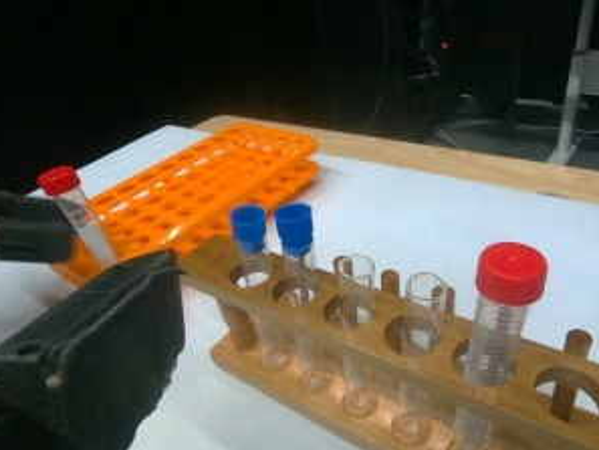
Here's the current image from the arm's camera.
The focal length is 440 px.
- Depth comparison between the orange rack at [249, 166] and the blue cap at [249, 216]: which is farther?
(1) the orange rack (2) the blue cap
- 1
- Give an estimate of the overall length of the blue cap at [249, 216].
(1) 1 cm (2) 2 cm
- 2
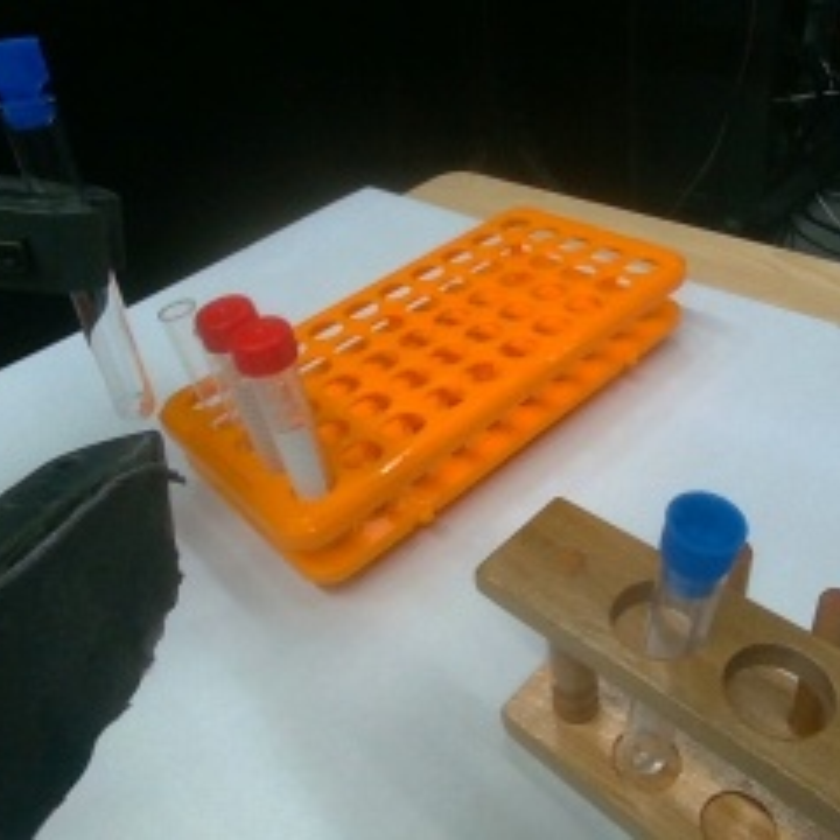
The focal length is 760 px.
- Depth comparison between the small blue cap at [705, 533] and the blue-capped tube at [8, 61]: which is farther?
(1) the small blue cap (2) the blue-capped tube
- 2
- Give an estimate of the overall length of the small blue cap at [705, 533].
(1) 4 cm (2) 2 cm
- 2
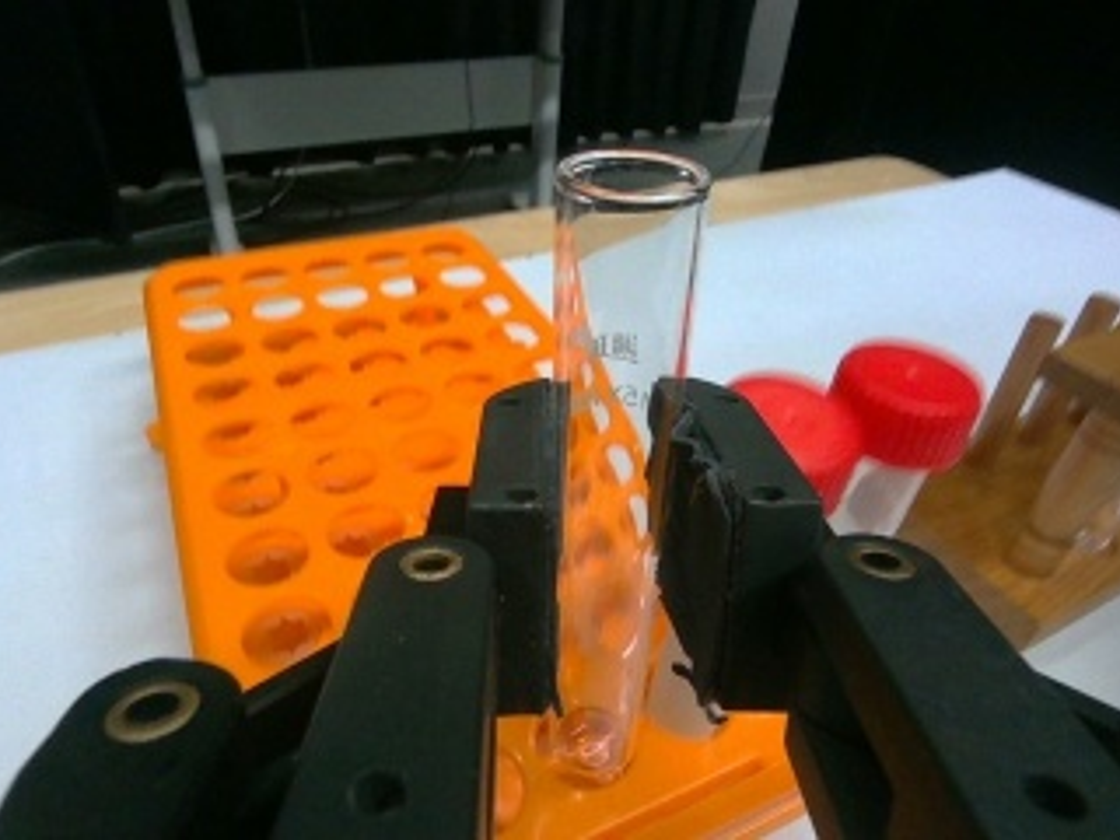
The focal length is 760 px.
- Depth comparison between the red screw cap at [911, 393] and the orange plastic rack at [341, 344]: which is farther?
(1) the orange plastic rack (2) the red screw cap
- 1
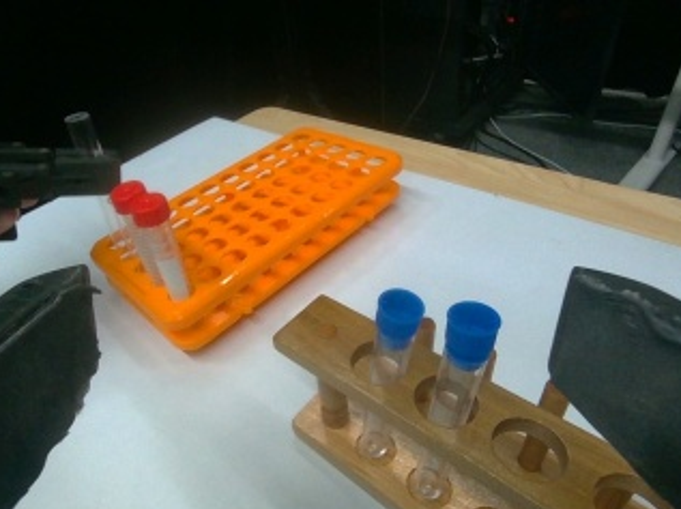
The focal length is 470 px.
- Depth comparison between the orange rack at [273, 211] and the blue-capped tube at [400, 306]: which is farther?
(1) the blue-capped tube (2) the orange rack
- 2
